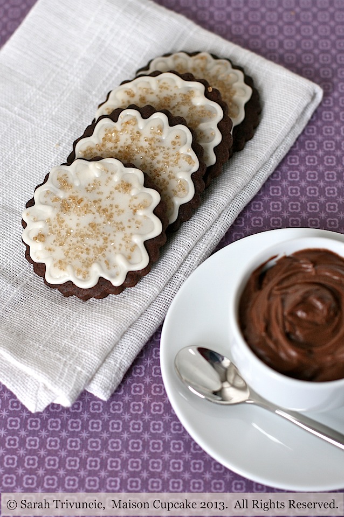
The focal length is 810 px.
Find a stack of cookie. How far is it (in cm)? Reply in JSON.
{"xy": [137, 173], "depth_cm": 35.0}
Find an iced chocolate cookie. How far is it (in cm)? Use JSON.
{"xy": [94, 228], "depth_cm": 34.8}
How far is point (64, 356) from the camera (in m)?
0.339
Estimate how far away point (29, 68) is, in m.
0.406
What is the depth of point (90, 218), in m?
0.349
